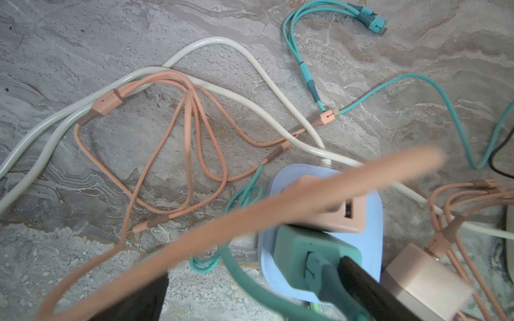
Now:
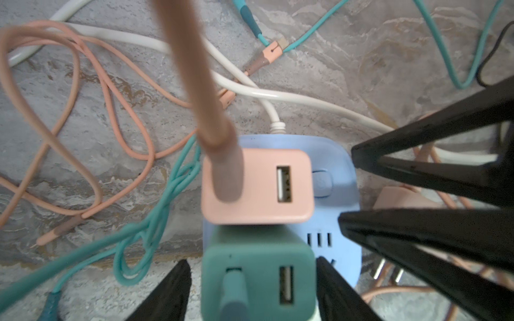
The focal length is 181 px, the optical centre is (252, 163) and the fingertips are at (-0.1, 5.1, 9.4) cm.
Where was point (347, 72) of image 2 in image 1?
[381, 139]
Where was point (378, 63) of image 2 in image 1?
[408, 136]
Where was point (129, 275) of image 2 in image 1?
[202, 265]
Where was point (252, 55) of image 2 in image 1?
[309, 114]
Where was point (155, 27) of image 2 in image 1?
[239, 81]
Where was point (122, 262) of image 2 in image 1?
[194, 256]
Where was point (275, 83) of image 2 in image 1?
[324, 139]
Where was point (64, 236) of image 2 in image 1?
[149, 229]
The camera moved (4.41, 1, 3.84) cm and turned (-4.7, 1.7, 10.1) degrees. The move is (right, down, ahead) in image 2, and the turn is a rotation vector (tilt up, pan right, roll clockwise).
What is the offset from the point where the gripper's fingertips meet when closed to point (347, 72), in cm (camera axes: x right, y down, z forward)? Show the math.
Match in image 1: (381, 139)
Lens distortion: small, but non-square pixels can throw off triangulation
Depth by eye ≈ 15.7 cm
Right of the camera ≈ 8.3 cm
Down from the camera ≈ -7.5 cm
From the fingertips = (right, down, depth) - fingertips = (8.3, -7.5, 15.7) - (-0.1, 5.1, 9.4) = (8.4, -12.6, 6.3) cm
Between the fingers? no
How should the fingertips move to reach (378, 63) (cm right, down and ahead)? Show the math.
Match in image 1: (408, 136)
Lens distortion: small, but non-square pixels can throw off triangulation
Depth by eye ≈ 16.1 cm
Right of the camera ≈ 11.3 cm
Down from the camera ≈ -8.4 cm
From the fingertips = (right, down, depth) - fingertips = (11.3, -8.4, 16.1) - (-0.1, 5.1, 9.4) = (11.4, -13.5, 6.7) cm
Between the fingers? no
